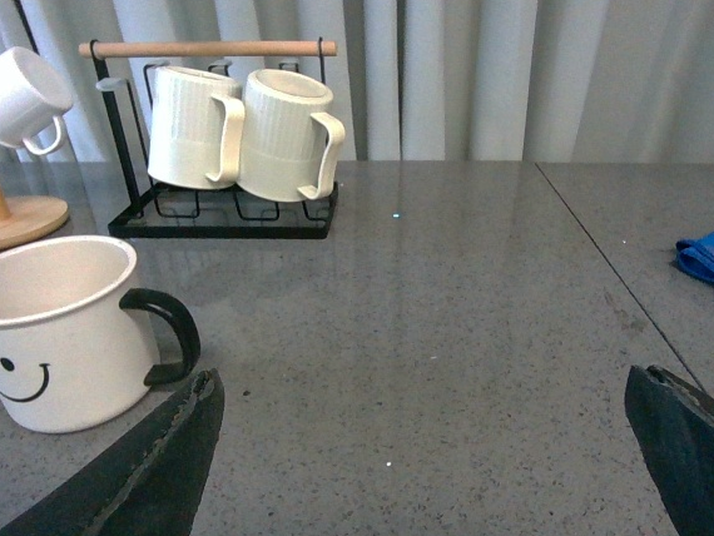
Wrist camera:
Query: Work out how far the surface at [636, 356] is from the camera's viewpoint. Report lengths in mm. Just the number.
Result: 337
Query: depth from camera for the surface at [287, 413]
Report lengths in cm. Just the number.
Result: 30.1
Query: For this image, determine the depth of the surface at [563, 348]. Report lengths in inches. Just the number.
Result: 13.6
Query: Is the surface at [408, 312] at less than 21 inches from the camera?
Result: Yes.
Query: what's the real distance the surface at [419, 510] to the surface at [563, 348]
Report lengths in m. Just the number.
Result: 0.165
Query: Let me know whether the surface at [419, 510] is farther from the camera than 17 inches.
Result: No.
